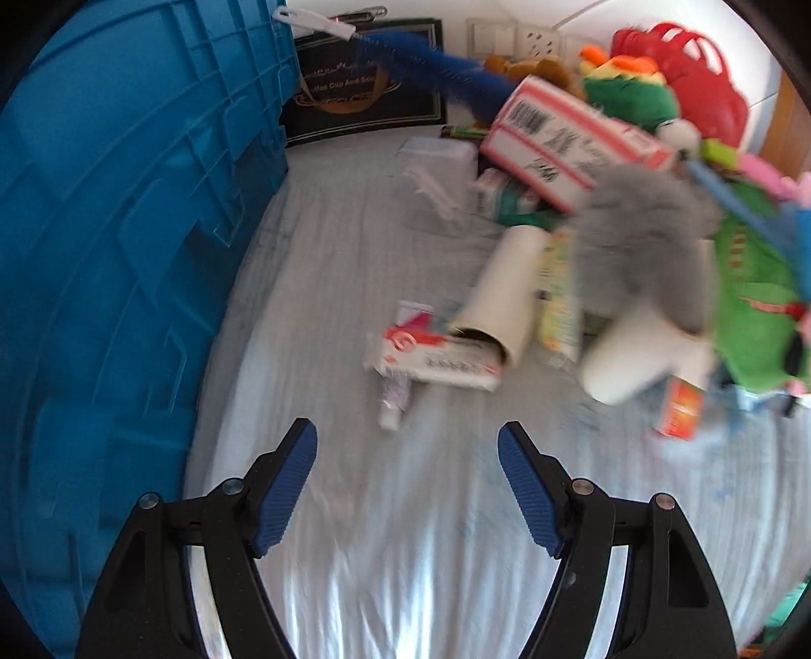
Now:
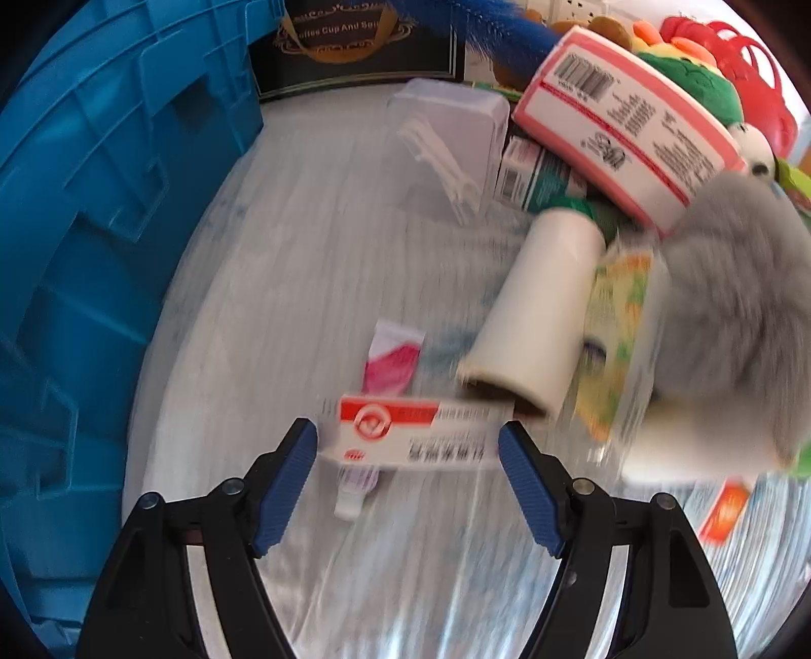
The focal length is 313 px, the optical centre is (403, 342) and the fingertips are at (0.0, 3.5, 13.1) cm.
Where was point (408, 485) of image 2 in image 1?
[431, 403]
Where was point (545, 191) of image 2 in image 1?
[507, 205]
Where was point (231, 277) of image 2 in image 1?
[288, 281]
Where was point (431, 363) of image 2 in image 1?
[438, 324]
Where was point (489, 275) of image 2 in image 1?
[474, 267]
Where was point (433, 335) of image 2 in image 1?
[438, 308]
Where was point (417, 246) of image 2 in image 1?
[422, 252]
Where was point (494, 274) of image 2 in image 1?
[477, 267]
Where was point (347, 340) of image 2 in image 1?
[380, 314]
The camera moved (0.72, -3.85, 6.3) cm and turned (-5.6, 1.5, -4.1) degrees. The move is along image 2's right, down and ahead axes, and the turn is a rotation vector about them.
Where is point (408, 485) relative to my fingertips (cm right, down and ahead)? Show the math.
Same point in image 1: (431, 403)
Lens distortion: too large to triangulate
Depth ≈ 11.6 cm
Right of the camera ≈ 0.2 cm
Down from the camera ≈ 5.7 cm
From the fingertips = (right, down, depth) - fingertips = (0.2, 5.7, 11.6) - (0.0, 3.5, 13.1) = (0.2, 2.2, -1.5) cm
If I closed now, would that point be between the fingertips? maybe
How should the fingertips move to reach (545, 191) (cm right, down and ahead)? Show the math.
Same point in image 1: (507, 205)
Lens distortion: too large to triangulate
Depth ≈ 14.1 cm
Right of the camera ≈ 7.6 cm
Down from the camera ≈ -8.1 cm
From the fingertips = (right, down, depth) - fingertips = (7.6, -8.1, 14.1) - (0.0, 3.5, 13.1) = (7.6, -11.6, 1.0) cm
If I closed now, would that point be between the fingertips? no
